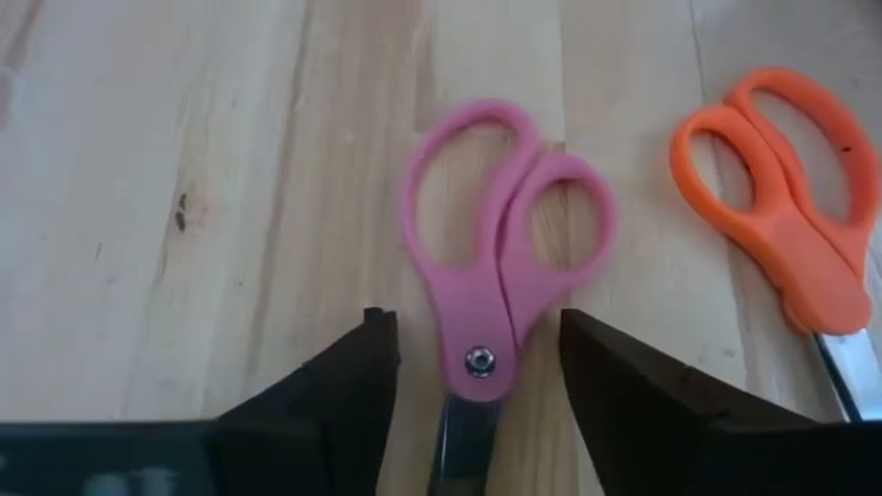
What tool-frame translation puts the tip on the pink scissors (centimetres)?
=> right by 0.1 cm, up by 0.8 cm, forward by 0.2 cm
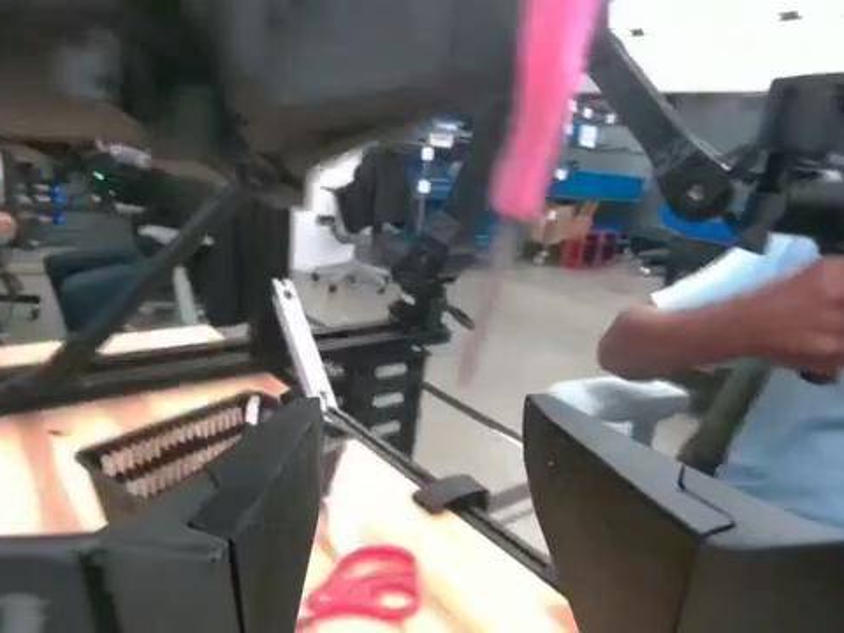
What tool-frame translation puts the tip on the basket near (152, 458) (centimetres)?
=> left by 17.1 cm, down by 17.0 cm, forward by 24.4 cm
